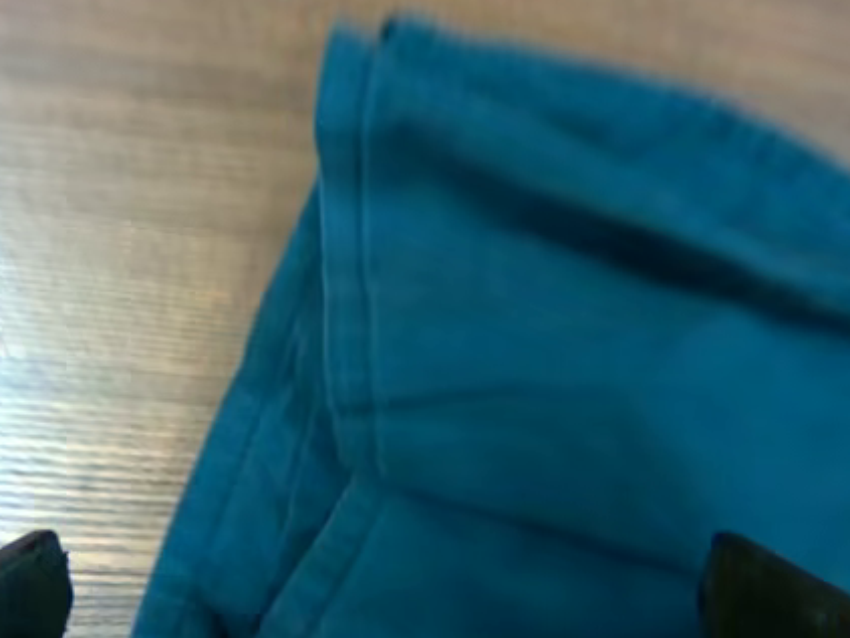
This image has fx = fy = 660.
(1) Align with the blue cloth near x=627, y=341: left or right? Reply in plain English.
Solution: Right!
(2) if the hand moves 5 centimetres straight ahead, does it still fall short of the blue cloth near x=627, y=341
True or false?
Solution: true
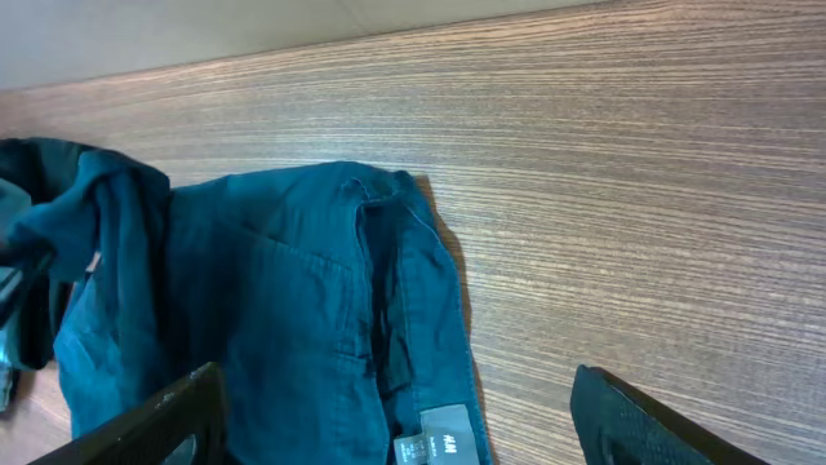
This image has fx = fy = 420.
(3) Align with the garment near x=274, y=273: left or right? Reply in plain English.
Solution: Left!
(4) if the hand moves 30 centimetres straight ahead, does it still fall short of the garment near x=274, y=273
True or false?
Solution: false
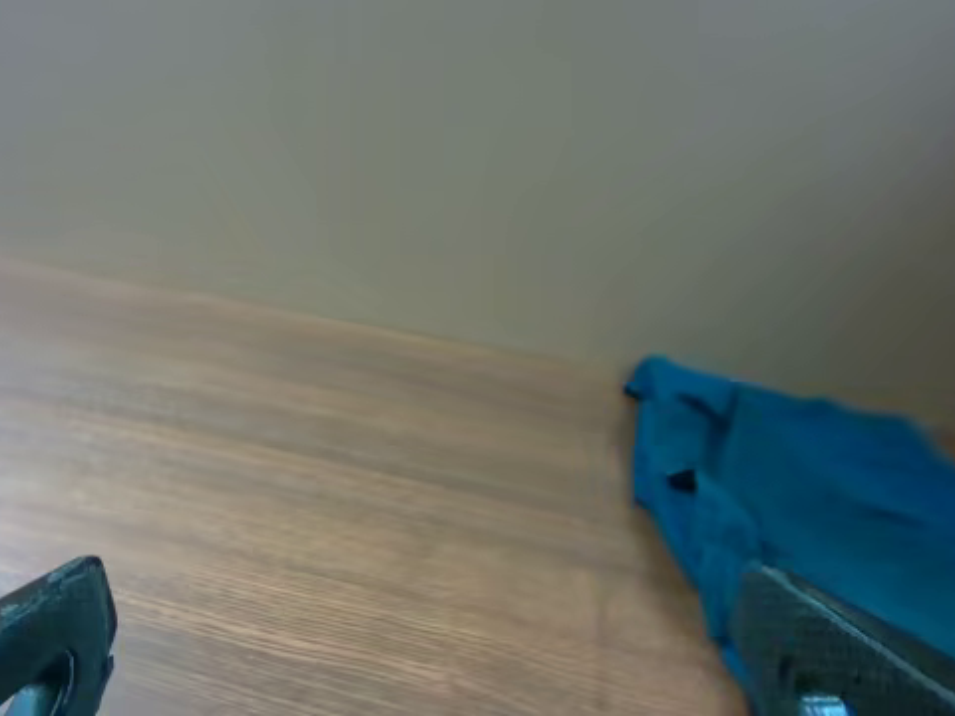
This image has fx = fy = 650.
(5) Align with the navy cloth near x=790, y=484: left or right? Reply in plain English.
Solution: Right!
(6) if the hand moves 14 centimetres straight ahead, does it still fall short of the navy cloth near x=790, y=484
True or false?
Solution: true
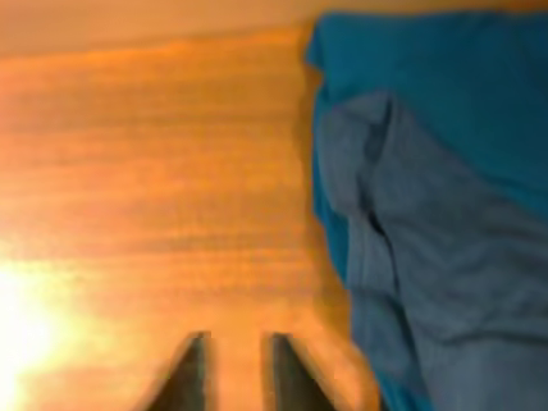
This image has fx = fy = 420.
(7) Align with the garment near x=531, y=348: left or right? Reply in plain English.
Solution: Right!
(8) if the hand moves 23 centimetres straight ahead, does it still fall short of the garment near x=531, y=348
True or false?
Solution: false
